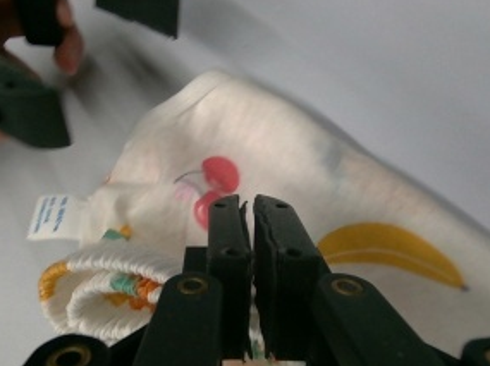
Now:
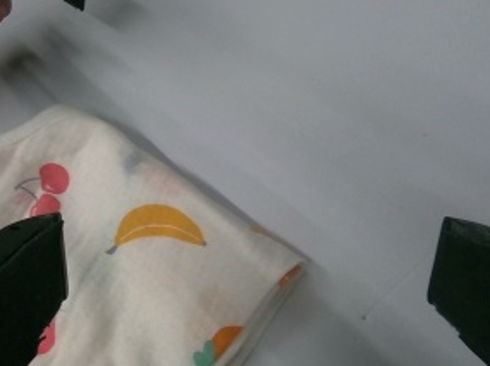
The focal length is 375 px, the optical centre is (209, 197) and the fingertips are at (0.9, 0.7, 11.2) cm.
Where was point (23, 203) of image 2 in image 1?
[185, 199]
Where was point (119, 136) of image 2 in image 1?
[307, 122]
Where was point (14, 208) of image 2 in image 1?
[177, 205]
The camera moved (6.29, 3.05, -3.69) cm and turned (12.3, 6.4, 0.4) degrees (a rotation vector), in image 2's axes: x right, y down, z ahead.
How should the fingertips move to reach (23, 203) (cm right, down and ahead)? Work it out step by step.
In image 1: (185, 199)
Lens distortion: small
Without the rotation = (185, 199) rotated by (-12.3, -6.4, -0.4) degrees = (141, 282)
Disparity in x = 141 - 23 = 118 px
Pixels from centre = 141 - 209 = -68 px
Depth = (focal length × move right - pixels from centre × move ahead) / disparity = (375 × 6.29 - (-68) × (-3.69)) / 118 = (2358.75 - 250.92) / 118 = 2107.83 / 118 = 17.9 cm
Right of the camera = (x - centre x) × depth / focal length = (23 - 209) × 17.9 / 375 = -8.9 cm
Down from the camera = (y - centre y) × depth / focal length = (203 - 197) × 17.9 / 375 = 0.3 cm
From the fingertips = (right, down, depth) - fingertips = (-8.9, 0.3, 17.9) - (0.9, 0.7, 11.2) = (-9.8, -0.4, 6.7) cm
Between the fingers? no
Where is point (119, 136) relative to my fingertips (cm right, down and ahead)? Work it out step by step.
In image 1: (307, 122)
Lens distortion: small
Without the rotation = (307, 122) rotated by (-12.3, -6.4, -0.4) degrees = (262, 204)
Disparity in x = 262 - 119 = 143 px
Pixels from centre = 262 - 209 = 53 px
Depth = (focal length × move right - pixels from centre × move ahead) / disparity = (375 × 6.29 - 53 × (-3.69)) / 143 = (2358.75 - (-195.57)) / 143 = 2554.32 / 143 = 17.9 cm
Right of the camera = (x - centre x) × depth / focal length = (119 - 209) × 17.9 / 375 = -4.3 cm
Down from the camera = (y - centre y) × depth / focal length = (136 - 197) × 17.9 / 375 = -2.9 cm
From the fingertips = (right, down, depth) - fingertips = (-4.3, -2.9, 17.9) - (0.9, 0.7, 11.2) = (-5.2, -3.6, 6.7) cm
Between the fingers? no
